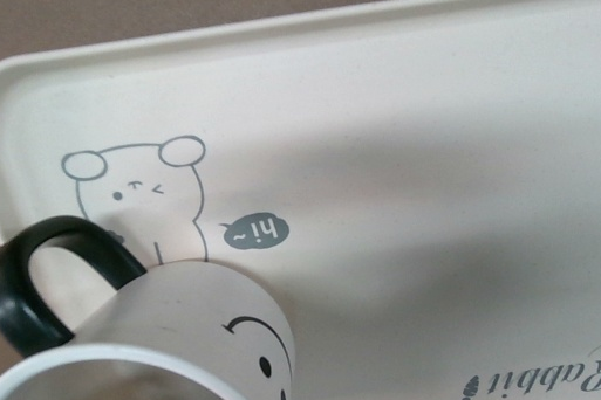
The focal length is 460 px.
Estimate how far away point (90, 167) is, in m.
0.19
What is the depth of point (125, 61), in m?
0.17
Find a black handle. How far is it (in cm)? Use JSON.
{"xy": [16, 308], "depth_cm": 12.8}
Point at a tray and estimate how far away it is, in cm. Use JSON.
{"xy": [443, 173], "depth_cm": 19.2}
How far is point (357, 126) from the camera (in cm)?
18.4
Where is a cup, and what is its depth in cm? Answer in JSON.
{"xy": [159, 385], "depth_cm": 21.5}
